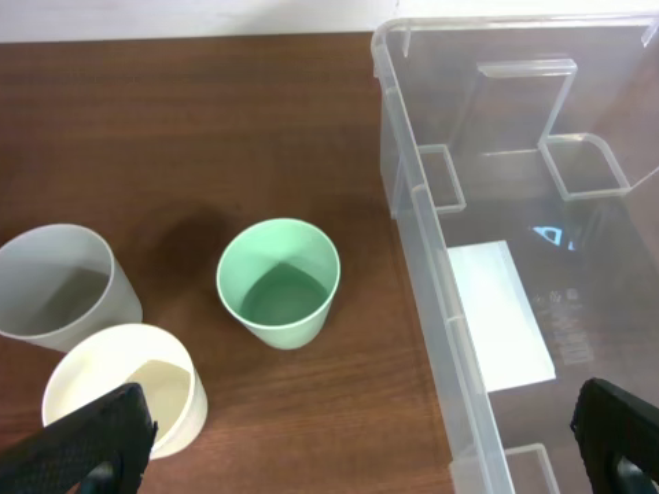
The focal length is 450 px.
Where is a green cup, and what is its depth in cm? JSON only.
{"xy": [279, 260], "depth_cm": 33.6}
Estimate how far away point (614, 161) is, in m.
0.458
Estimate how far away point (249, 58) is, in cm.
50.1
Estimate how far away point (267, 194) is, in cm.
41.4
